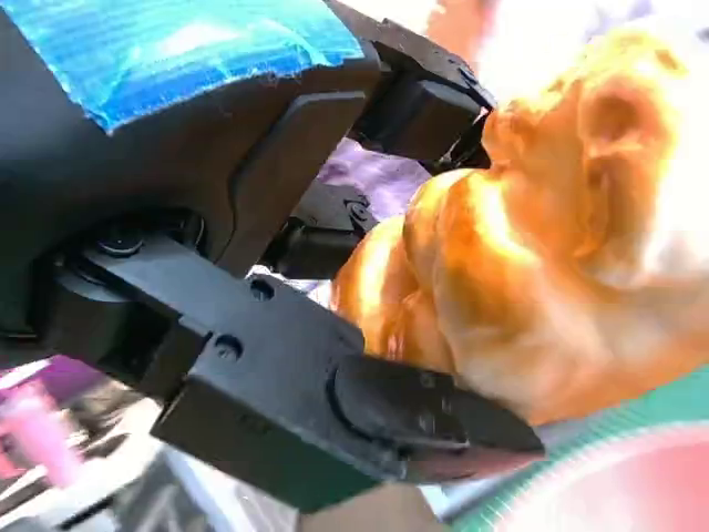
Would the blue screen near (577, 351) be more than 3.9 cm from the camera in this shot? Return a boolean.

No blue screen in view

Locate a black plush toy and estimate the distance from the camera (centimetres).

No black plush toy visible

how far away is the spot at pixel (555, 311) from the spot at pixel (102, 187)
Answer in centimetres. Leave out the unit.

7.7

